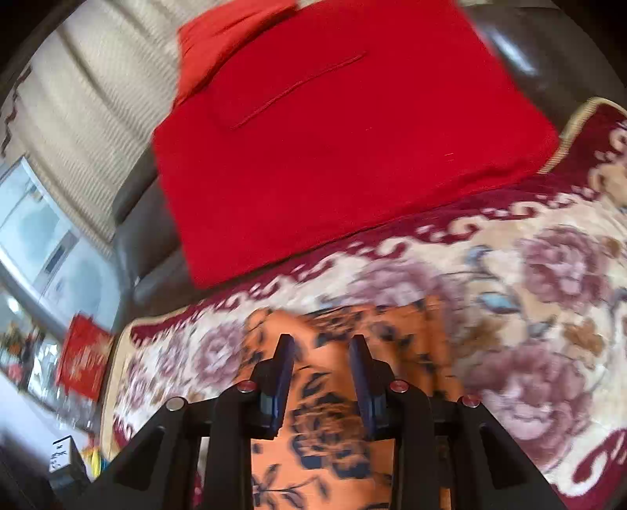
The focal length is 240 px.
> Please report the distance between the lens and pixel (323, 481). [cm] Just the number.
11.7
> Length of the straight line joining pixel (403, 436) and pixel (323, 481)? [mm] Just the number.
116
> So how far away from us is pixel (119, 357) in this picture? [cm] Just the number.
62.9
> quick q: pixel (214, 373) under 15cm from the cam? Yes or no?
no
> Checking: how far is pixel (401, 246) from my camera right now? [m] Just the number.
0.301
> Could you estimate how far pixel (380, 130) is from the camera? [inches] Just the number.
13.2
